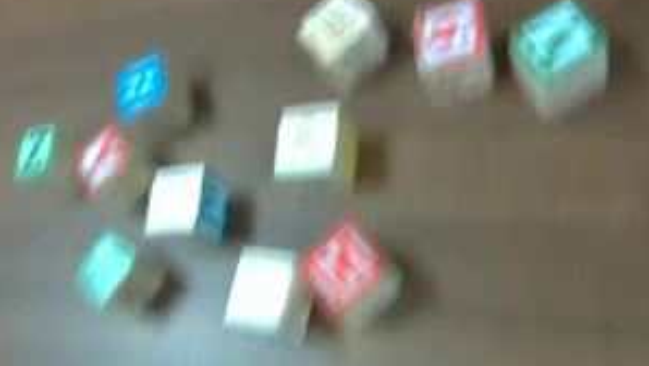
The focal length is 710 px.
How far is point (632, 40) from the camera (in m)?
0.305
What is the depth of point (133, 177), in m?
0.395
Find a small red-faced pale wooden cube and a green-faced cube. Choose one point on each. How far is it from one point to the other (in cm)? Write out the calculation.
Small red-faced pale wooden cube: at (349, 271), depth ~ 31.2 cm
Green-faced cube: at (558, 38), depth ~ 29.1 cm
Difference in the image plane ~ 12.8 cm
Depth difference = 31.2 - 29.1 = 2.1 cm
Total distance = sqrt(difference in the image plane**2 + depth difference**2) = sqrt(12.8**2 + 2.1**2) = 13.0 cm
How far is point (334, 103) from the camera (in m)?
0.362
